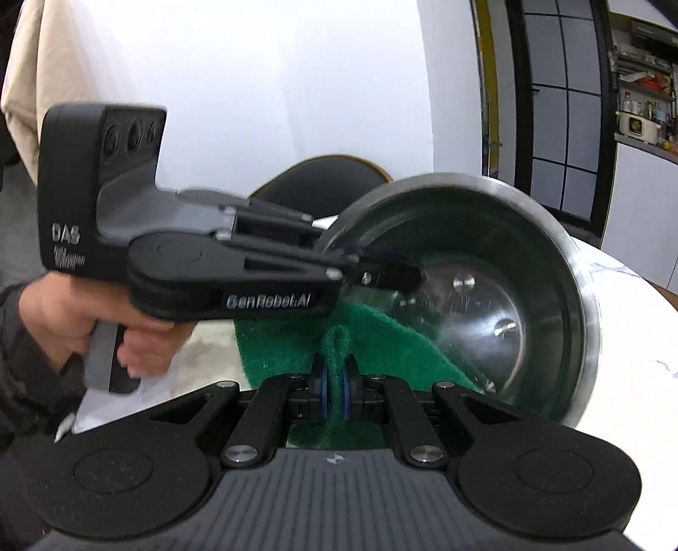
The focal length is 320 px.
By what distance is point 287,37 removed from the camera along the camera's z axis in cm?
60.5

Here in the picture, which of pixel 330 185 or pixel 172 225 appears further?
pixel 330 185

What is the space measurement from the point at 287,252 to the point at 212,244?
31mm

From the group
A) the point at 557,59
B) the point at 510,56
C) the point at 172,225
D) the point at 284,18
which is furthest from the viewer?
the point at 510,56

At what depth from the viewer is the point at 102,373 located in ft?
0.483

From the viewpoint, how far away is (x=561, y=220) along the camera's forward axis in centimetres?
175.1

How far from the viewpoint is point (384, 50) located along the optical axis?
47.9cm

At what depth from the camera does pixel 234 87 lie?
0.644 meters

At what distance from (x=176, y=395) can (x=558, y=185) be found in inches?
90.86

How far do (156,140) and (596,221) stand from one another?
231.7 cm

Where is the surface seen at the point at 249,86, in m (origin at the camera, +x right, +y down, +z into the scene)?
(-0.223, -0.513, 0.667)

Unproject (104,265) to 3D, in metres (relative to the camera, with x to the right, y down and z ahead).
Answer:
(-0.091, -0.008, 0.099)

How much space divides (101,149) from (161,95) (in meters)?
0.674

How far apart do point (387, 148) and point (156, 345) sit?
23.73 inches

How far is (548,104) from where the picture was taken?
4.614ft

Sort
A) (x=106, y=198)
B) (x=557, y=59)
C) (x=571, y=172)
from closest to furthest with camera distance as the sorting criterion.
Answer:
(x=106, y=198), (x=557, y=59), (x=571, y=172)

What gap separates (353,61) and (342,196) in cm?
30.3

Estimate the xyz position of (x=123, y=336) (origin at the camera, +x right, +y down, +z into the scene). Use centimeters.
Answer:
(-11.9, 2.8, 14.6)

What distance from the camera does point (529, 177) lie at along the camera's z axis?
1791 mm

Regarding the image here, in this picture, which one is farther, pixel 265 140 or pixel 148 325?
pixel 265 140

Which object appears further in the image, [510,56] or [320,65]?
[510,56]

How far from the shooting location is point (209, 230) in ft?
0.426

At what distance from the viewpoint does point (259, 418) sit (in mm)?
66
